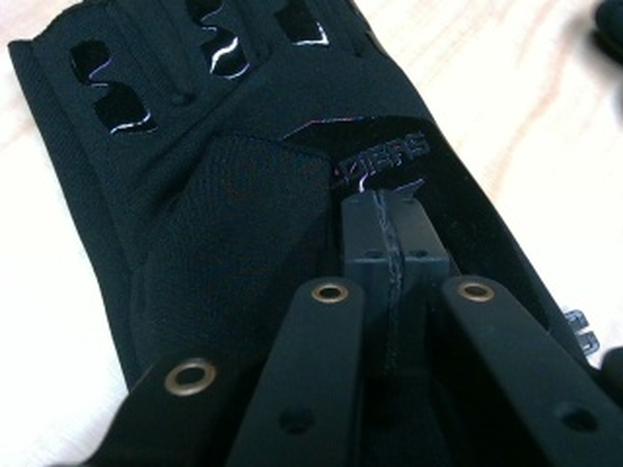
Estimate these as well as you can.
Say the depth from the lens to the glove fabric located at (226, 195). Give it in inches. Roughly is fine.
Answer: 4 inches
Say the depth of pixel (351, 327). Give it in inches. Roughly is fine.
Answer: 3 inches
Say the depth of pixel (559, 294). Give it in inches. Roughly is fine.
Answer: 4 inches
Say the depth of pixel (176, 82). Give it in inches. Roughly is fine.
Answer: 5 inches
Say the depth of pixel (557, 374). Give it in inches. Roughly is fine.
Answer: 2 inches
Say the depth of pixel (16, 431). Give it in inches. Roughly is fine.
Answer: 4 inches
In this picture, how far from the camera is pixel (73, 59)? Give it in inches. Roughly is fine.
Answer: 4 inches
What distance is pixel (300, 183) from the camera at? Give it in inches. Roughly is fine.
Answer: 4 inches
